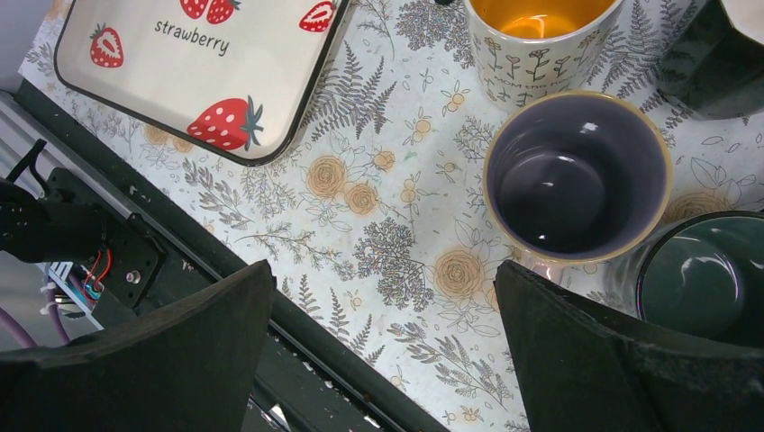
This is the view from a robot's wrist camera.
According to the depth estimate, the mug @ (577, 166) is 28.9 cm from the camera.
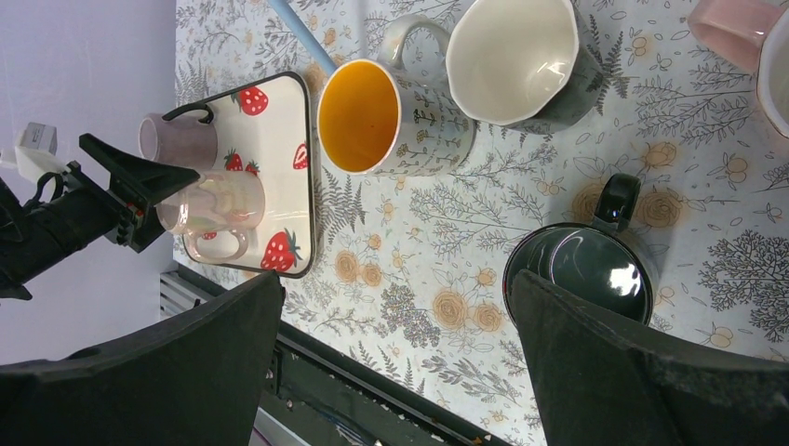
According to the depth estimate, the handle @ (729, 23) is 18.6 cm from the camera.
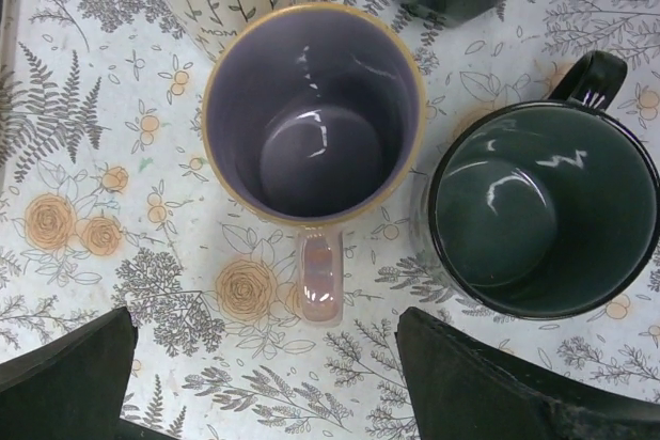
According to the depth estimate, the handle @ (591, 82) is 19.5 cm from the camera.
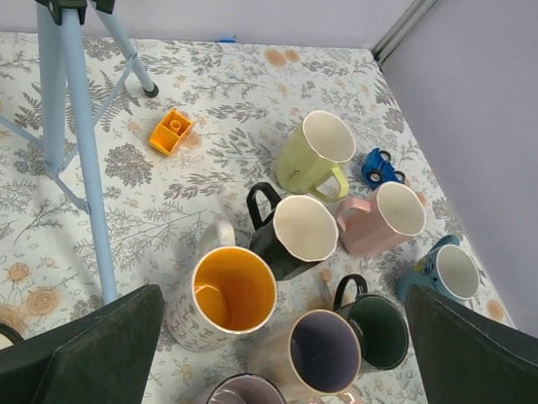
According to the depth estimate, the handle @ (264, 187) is 48.5 cm from the camera.
